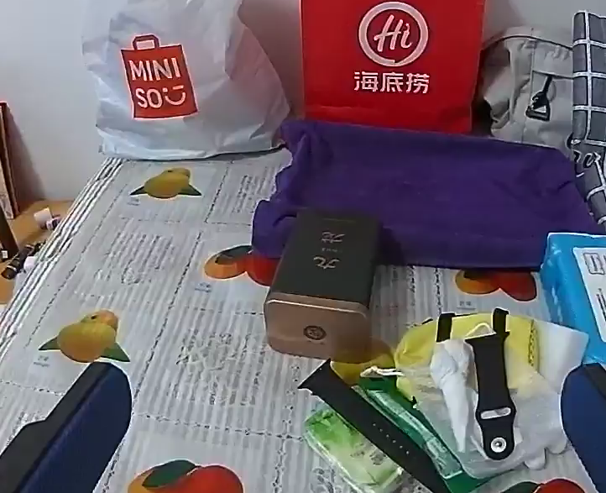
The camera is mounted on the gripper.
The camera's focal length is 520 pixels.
Would you say the grey bag at (528, 90) or the white Miniso bag at (171, 49) is farther from the camera?
=> the grey bag
what depth is the purple towel at (430, 196) at
Report lengths in inches.
=> 23.1 in
From where the camera stands, is the red paper bag at (392, 31) or the dark box at (327, 284) closer?
=> the dark box
Can you measure the black watch strap at (489, 393) to the dark box at (327, 284)? Report lengths in inches.
=> 5.8 in
Please tell me whether the black watch strap at (489, 393) or the spot at pixel (263, 170) is farther from the camera.
=> the spot at pixel (263, 170)
Would you say the spot at pixel (433, 345) lies more than 30 in from where the camera is?
=> no
Estimate the camera's range to the spot at pixel (329, 316). Report lengths in inches.
=> 15.3 in
